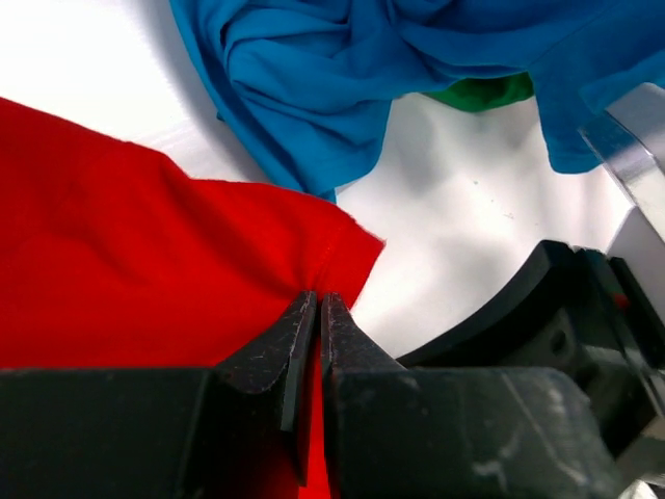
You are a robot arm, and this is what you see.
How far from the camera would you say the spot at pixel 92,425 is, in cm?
Looks like 3.1 centimetres.
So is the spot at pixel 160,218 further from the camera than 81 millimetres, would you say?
Yes.
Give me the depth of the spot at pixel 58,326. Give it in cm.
The spot at pixel 58,326 sits about 17.5 centimetres away.
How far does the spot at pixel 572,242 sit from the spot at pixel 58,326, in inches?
The distance is about 16.4 inches.
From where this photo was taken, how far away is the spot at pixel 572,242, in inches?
The spot at pixel 572,242 sits about 15.5 inches away.
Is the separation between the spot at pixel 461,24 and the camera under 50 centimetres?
Yes.
